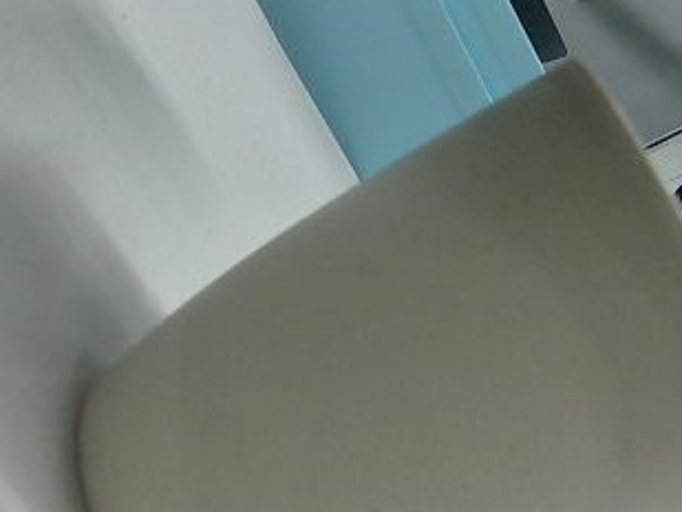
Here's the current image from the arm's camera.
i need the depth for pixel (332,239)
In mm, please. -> Around 152 millimetres.
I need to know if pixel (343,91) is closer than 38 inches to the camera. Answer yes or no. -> yes
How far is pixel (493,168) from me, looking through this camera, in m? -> Around 0.140 metres.
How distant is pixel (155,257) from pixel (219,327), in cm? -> 9.5 centimetres or so.
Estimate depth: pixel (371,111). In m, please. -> It's roughly 0.560 metres from the lens.
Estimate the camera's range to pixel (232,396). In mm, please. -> Looks like 153 millimetres.
